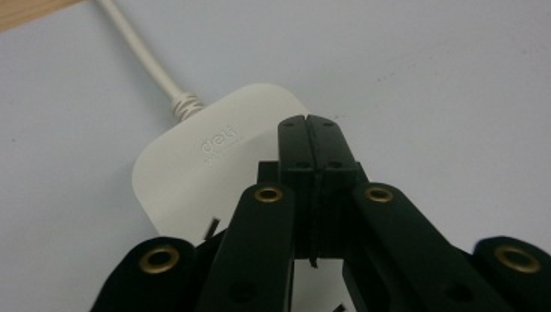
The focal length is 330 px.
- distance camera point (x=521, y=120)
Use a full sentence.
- Point (x=521, y=120) has a depth from the camera of 16 cm.
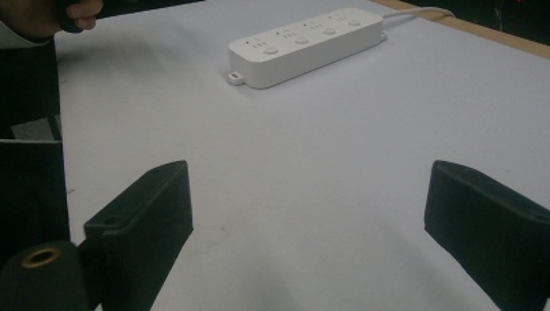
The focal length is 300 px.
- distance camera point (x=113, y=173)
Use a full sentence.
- Point (x=113, y=173) has a depth from the camera of 23 cm.
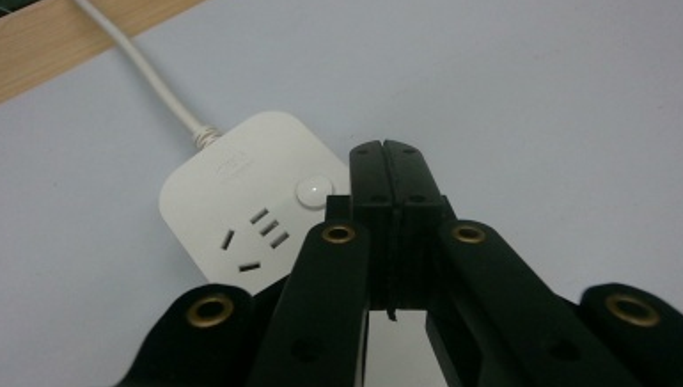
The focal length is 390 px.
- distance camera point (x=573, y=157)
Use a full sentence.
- Point (x=573, y=157) has a depth from the camera of 19 cm.
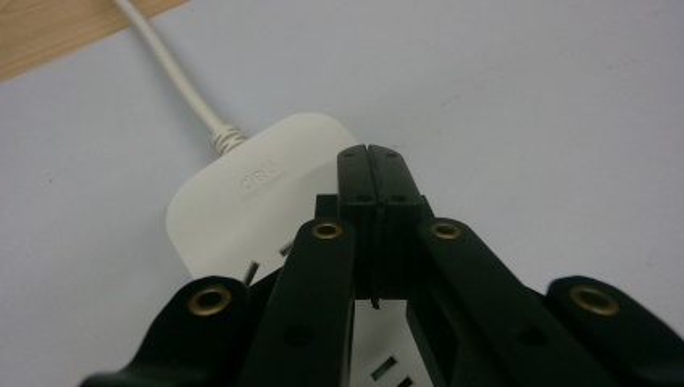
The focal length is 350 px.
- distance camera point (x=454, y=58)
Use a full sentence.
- Point (x=454, y=58) has a depth from the camera of 17 cm.
